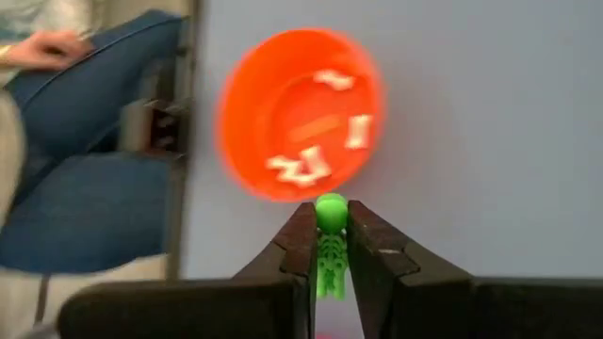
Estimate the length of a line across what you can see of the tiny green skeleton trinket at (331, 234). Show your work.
Physical size ~ 3.3 cm
Edge pixels: (331, 193), (333, 296)
Size in the image = sqrt((333 - 331)**2 + (296 - 193)**2) = 103 px
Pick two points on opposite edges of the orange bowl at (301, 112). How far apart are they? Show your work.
Physical size ~ 11.6 cm
Edge pixels: (219, 115), (382, 115)
Size in the image = 382 - 219 = 163 px
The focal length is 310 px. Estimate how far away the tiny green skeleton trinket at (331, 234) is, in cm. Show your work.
Distance from the camera = focal length * physical size / size in the image = 310 * 3.3 / 103 = 9.9 cm
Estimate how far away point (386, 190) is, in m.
0.216
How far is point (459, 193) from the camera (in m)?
0.198
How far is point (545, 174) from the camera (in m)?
0.181
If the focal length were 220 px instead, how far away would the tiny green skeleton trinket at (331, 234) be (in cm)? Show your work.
Distance from the camera = focal length * physical size / size in the image = 220 * 3.3 / 103 = 7.0 cm
